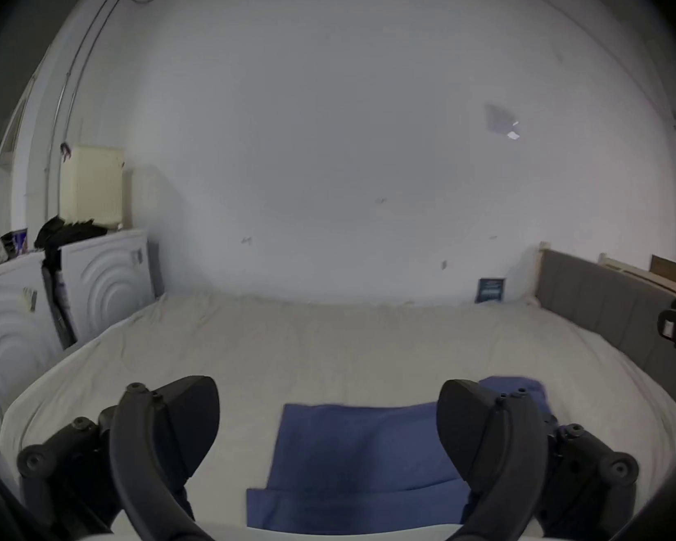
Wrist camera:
Out of the spot at pixel (247, 458) and the spot at pixel (143, 297), closest to the camera is the spot at pixel (247, 458).
Ranking the spot at pixel (206, 139) and the spot at pixel (411, 430) by depth, the farther comes out as the spot at pixel (206, 139).
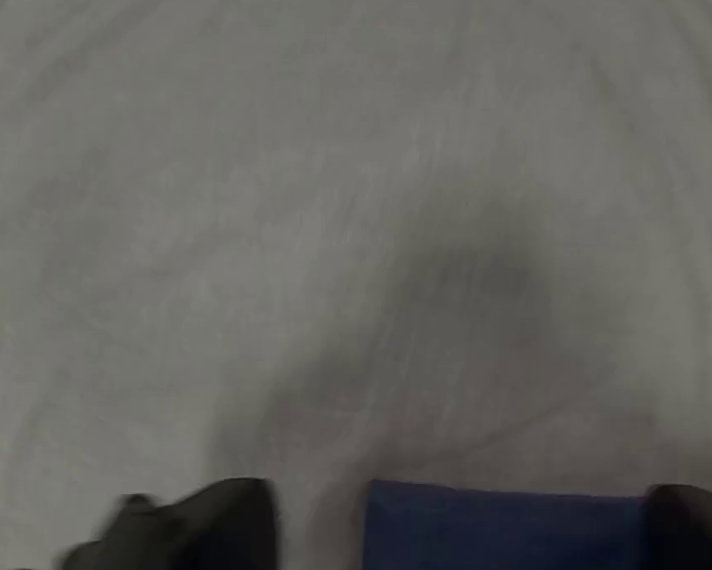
Out of the spot at pixel (583, 42) and the spot at pixel (509, 150), closest to the camera is the spot at pixel (509, 150).
Ranking the spot at pixel (134, 243) and the spot at pixel (624, 382) by depth, the farther comes out as the spot at pixel (134, 243).
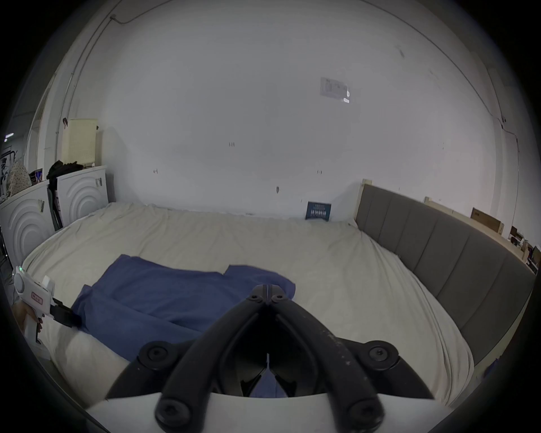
Out of the spot at pixel (404, 187) and the spot at pixel (378, 232), closest to the camera is the spot at pixel (378, 232).
Ranking the spot at pixel (306, 255) and the spot at pixel (257, 87) by depth, the farther comes out as the spot at pixel (257, 87).
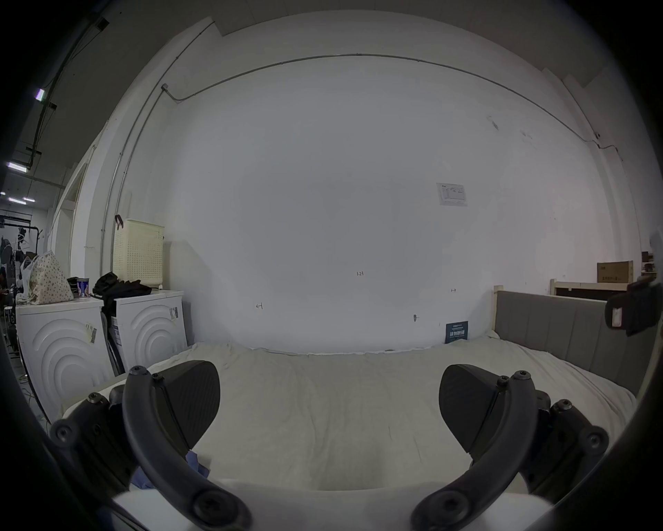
Out of the spot at pixel (259, 275) and the spot at pixel (327, 363), closest to the camera is the spot at pixel (327, 363).
Ranking the spot at pixel (186, 155) and the spot at pixel (329, 438) by depth, the farther comes out as the spot at pixel (186, 155).
